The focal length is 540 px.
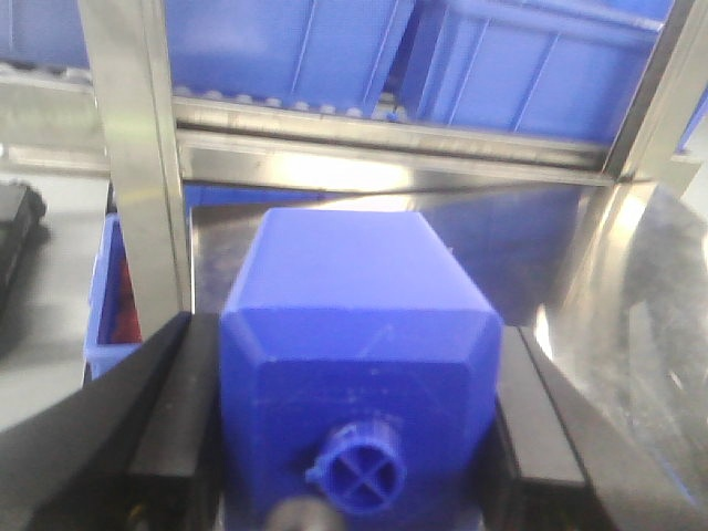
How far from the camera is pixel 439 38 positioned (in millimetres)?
644

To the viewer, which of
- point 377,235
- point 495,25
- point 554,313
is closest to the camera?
point 377,235

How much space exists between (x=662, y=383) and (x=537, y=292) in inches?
4.95

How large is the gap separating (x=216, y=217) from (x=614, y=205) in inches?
18.97

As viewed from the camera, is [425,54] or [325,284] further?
[425,54]

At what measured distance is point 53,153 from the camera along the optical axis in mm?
552

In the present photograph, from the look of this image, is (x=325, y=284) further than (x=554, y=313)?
No

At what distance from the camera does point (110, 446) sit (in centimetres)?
6.8

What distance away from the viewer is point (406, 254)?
0.109 metres

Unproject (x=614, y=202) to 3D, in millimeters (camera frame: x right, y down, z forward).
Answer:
(337, -47, 683)

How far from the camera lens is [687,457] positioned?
39.0cm

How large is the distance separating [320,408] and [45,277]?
1.840m

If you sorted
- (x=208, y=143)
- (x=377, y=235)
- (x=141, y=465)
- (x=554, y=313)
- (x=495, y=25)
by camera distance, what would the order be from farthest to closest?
(x=495, y=25)
(x=208, y=143)
(x=554, y=313)
(x=377, y=235)
(x=141, y=465)

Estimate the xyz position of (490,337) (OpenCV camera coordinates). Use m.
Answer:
(0.022, 0.015, 0.082)

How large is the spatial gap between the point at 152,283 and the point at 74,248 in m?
1.371

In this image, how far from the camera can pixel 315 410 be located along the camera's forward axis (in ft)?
0.261

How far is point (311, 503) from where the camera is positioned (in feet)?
0.273

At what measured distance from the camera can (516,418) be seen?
85mm

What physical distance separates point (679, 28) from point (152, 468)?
2.384 feet

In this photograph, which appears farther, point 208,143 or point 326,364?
point 208,143

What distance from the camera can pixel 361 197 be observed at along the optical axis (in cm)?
63.4

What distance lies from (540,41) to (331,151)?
284 millimetres

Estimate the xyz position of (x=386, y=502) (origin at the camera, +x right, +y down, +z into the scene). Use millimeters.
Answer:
(6, 38, 80)
